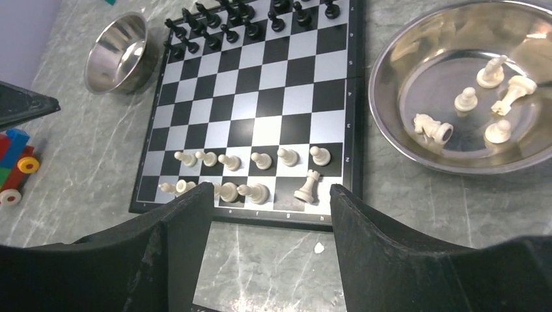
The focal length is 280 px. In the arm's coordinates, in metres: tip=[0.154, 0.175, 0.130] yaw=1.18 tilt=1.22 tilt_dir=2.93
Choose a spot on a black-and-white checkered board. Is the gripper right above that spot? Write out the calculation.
Black-and-white checkered board: at (259, 97)
Spot straight below the gripper: (336, 213)
Error right in the image: about -0.071 m
Error up in the image: about 0.125 m
Image right, in the arm's axes = (cos(yaw), sin(yaw)) = (cos(1.18), sin(1.18)) = (0.381, 0.925)
Image up, in the arm's axes = (-sin(yaw), cos(yaw)) = (-0.925, 0.381)
Move = error right * image right + error up * image up = -0.071 * (0.381, 0.925) + 0.125 * (-0.925, 0.381) = (-0.143, -0.018) m
Target = tip + move = (0.154, 0.175) + (-0.143, -0.018) = (0.011, 0.157) m
Distance to move = sqrt((-0.143)^2 + (-0.018)^2) = 0.144 m
Lined up (within 0.02 m)? 0.144 >= 0.02, so no
